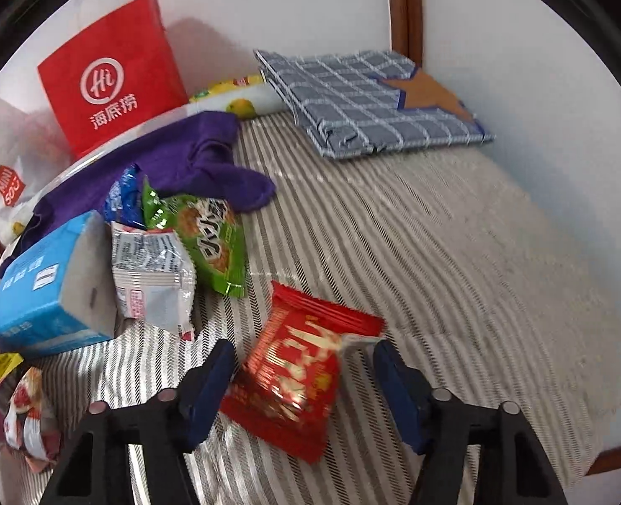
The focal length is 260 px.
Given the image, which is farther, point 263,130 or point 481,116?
point 481,116

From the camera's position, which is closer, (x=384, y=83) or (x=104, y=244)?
(x=104, y=244)

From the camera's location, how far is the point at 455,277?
146mm

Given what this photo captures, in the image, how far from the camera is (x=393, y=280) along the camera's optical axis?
14.8cm

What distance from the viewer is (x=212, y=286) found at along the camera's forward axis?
0.459ft

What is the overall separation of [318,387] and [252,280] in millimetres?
83

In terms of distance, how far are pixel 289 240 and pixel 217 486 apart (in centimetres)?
15.4

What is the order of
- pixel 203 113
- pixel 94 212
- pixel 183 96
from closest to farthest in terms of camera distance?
pixel 94 212 < pixel 203 113 < pixel 183 96

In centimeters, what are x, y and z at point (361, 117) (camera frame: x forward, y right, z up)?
(24.6, 5.4, 14.6)

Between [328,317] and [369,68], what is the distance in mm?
430

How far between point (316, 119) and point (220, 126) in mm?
127

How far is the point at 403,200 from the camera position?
198 mm

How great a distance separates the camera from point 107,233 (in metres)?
0.152

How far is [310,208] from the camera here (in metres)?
0.195

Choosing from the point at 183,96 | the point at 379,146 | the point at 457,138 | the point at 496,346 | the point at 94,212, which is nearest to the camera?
the point at 496,346

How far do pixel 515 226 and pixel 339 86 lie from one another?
11.24 inches

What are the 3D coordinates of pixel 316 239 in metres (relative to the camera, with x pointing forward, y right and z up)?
(0.174, 0.004, 0.008)

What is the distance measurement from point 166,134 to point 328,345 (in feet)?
1.157

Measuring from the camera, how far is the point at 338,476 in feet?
0.265

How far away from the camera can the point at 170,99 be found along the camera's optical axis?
12.34 inches

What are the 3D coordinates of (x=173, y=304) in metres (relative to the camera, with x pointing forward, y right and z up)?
(0.127, -0.076, -0.028)

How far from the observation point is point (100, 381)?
0.353 ft

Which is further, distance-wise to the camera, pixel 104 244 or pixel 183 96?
pixel 183 96
